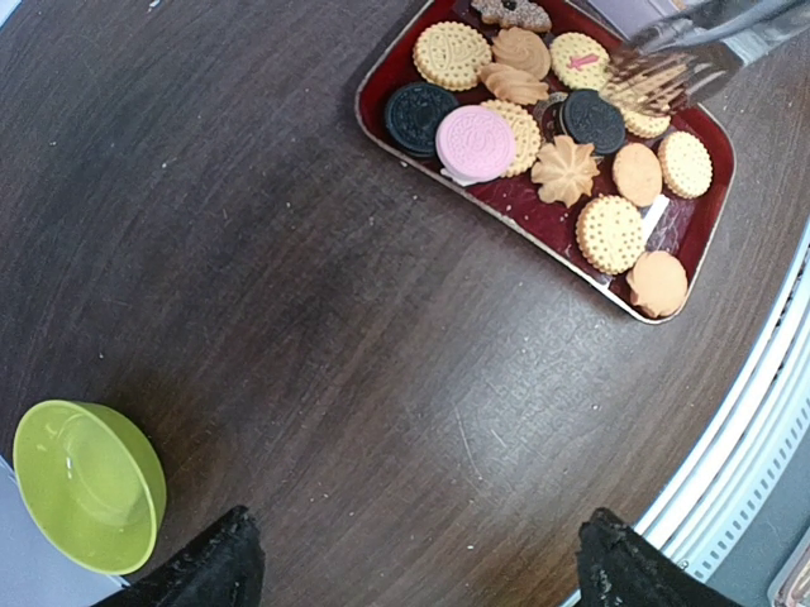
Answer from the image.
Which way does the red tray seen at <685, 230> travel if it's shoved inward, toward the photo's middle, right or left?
left
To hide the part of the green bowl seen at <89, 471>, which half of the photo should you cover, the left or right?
left
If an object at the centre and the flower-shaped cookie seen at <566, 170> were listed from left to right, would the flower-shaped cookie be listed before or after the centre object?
after
